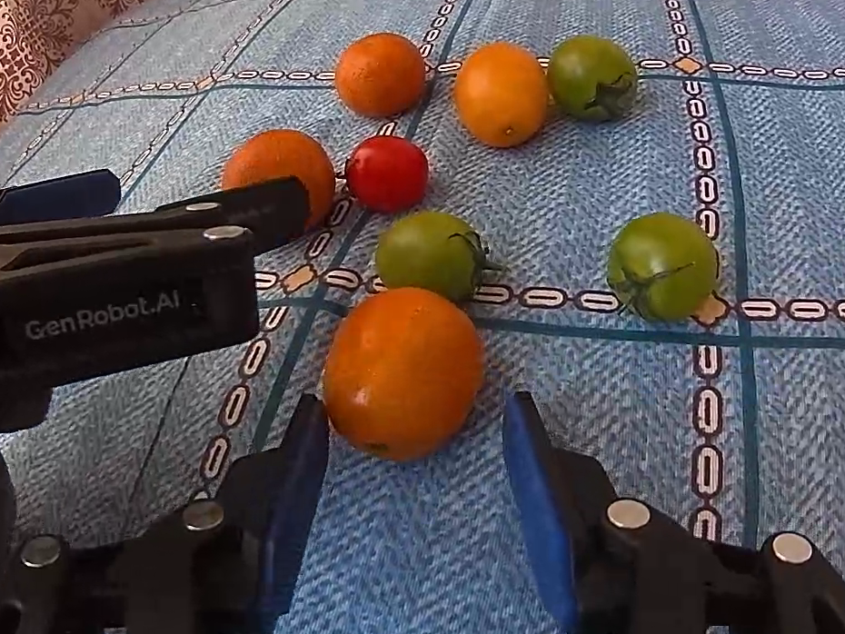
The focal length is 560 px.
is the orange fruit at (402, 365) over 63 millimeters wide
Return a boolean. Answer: false
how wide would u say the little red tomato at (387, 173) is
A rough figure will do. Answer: about 27 millimeters
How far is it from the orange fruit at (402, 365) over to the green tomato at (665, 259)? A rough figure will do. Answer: about 68 millimeters
